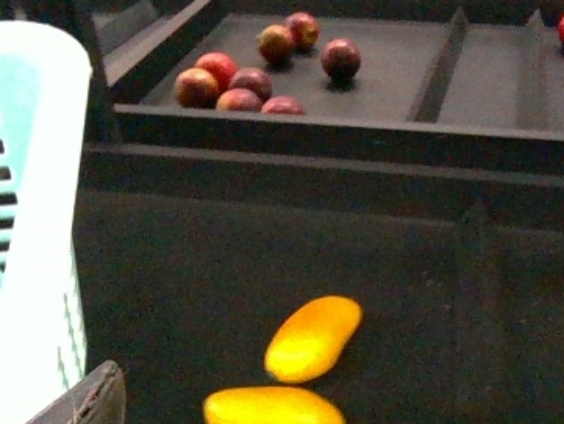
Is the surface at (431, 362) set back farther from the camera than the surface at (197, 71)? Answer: no
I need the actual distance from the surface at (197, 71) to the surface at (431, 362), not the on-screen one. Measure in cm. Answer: Just about 63.3cm.
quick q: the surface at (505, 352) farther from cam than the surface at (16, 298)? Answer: yes
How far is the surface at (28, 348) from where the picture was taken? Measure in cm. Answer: Looks like 18.4cm.
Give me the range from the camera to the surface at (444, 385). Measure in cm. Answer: Maybe 57.1cm.
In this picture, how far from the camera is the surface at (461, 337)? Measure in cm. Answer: Maybe 61.1cm.
